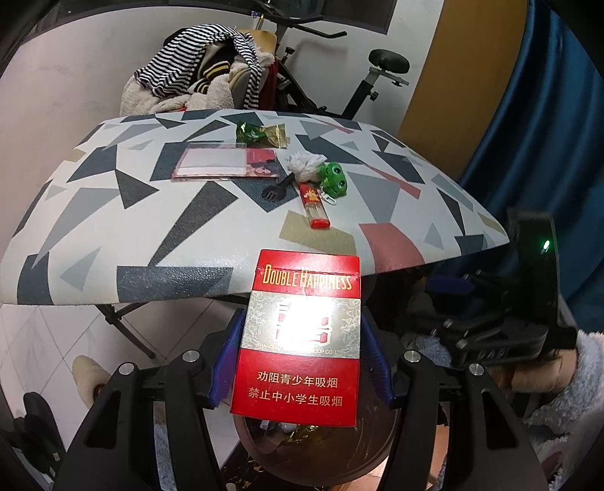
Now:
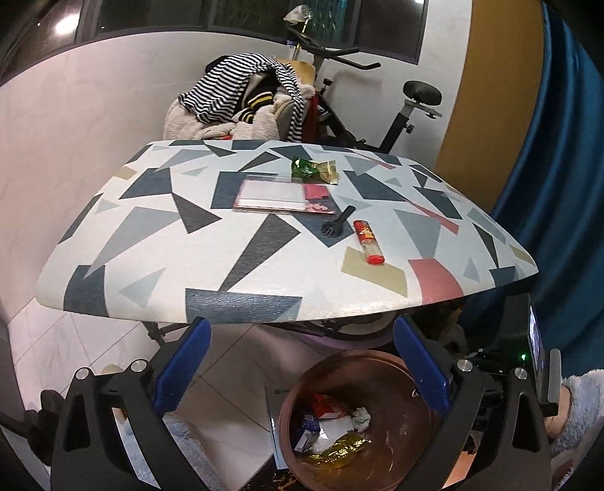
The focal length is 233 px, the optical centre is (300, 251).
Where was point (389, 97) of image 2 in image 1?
[354, 66]
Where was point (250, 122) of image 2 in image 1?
[205, 92]
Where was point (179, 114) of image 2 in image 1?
[135, 90]
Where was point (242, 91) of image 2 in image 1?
[198, 62]
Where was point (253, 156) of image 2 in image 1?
[201, 125]
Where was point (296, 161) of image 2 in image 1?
[242, 126]
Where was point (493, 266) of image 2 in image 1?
[459, 233]
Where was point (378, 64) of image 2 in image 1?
[345, 33]
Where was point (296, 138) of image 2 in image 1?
[252, 106]
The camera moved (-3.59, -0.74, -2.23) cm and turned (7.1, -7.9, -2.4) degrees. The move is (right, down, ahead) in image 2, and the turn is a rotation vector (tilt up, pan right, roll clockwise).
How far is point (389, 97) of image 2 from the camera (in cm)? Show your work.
In image 1: (354, 66)
Lens distortion: too large to triangulate
Estimated depth ≈ 112.2 cm
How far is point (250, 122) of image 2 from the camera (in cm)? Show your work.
In image 1: (205, 92)
Lens distortion: too large to triangulate
Estimated depth ≈ 79.1 cm
